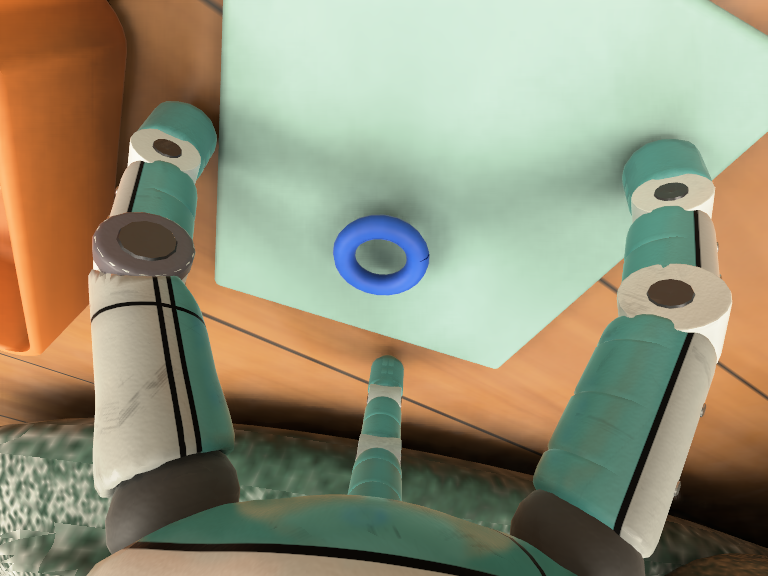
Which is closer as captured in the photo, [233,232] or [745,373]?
[233,232]

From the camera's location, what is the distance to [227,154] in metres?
0.099

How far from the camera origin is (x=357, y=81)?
8.4cm

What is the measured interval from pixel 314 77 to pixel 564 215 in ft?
0.258

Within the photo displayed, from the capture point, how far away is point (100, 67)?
0.081m

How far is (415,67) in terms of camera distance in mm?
81

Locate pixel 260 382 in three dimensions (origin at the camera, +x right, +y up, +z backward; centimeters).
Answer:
(-7.2, -5.5, -20.4)

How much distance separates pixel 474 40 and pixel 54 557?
29.8 cm

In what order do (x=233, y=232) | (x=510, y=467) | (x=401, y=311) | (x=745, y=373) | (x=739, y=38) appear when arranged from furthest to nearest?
1. (x=510, y=467)
2. (x=745, y=373)
3. (x=401, y=311)
4. (x=233, y=232)
5. (x=739, y=38)

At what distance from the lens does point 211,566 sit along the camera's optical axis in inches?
1.26

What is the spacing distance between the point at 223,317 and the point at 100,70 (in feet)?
0.347

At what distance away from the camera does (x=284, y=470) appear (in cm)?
18.5

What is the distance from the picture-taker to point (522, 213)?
104 millimetres

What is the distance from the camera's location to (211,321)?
0.168 m

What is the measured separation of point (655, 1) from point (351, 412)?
0.710 ft

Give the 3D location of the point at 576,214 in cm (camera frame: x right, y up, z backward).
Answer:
(5.7, 2.2, -10.3)

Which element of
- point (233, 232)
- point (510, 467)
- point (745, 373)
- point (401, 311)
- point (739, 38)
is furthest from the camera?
point (510, 467)

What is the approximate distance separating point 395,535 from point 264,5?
9.8 cm

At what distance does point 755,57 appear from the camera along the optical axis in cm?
7.4

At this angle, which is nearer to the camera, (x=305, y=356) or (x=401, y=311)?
(x=401, y=311)

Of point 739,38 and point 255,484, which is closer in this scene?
point 739,38

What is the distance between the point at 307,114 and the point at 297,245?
1.73 inches

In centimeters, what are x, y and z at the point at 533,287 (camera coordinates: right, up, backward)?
(5.3, 0.0, -12.4)
